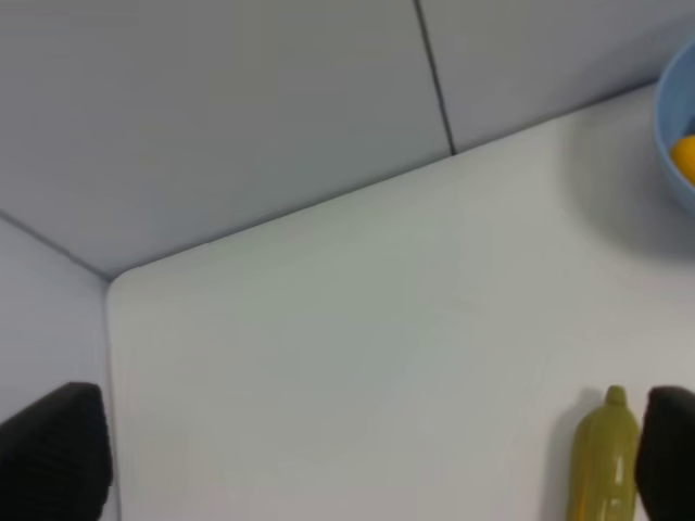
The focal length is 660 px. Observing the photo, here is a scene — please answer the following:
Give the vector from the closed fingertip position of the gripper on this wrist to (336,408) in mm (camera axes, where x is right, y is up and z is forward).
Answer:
(-19, -97, 460)

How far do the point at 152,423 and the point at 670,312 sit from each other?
470mm

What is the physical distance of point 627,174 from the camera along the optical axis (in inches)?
23.63

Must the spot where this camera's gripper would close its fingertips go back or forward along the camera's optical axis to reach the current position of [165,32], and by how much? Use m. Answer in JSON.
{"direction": "forward", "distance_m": 0.332}

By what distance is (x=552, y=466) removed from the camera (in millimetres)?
530

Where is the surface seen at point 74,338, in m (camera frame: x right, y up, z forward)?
(-0.275, -0.072, 0.653)

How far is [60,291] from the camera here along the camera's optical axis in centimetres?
65.4

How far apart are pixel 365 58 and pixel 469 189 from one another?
0.597 ft

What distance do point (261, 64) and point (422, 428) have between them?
323mm

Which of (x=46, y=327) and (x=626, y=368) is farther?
(x=46, y=327)

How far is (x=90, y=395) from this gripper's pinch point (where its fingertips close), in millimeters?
50

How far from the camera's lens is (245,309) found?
65.1 centimetres

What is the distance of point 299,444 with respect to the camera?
58.0 cm

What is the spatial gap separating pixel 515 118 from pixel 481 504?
1.146 ft

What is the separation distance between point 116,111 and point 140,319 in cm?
24.9

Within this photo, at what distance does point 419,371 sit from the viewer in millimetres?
577

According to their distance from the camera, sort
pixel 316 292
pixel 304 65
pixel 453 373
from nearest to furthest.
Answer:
pixel 304 65 → pixel 453 373 → pixel 316 292

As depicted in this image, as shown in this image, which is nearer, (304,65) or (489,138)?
(304,65)

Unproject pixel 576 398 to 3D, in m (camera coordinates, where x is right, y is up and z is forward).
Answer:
(0.181, -0.109, 0.540)

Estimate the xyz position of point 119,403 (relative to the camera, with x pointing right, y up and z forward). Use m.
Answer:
(-0.228, -0.135, 0.647)

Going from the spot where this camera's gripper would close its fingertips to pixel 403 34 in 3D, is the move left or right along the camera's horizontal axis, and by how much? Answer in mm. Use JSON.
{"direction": "right", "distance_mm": 34}

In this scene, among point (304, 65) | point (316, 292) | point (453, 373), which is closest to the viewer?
point (304, 65)

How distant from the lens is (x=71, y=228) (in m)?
0.638

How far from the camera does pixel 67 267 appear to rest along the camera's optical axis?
0.677m

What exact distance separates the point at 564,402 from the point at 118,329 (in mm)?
443

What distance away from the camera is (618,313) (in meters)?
0.553

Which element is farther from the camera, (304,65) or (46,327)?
(46,327)
